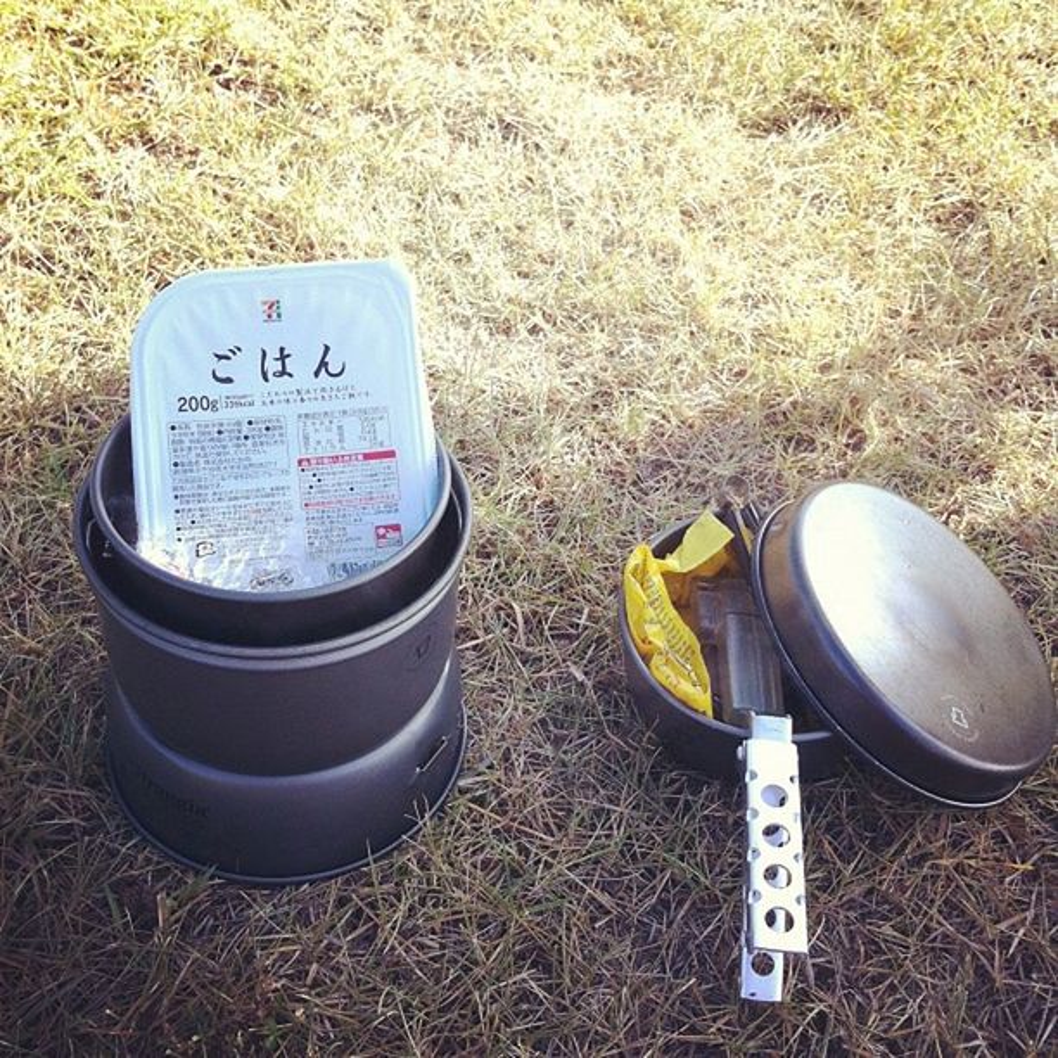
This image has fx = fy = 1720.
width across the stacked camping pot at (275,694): 17.3 cm
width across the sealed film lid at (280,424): 14.0 cm
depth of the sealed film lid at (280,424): 76.5 cm
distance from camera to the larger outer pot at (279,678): 72.3 cm
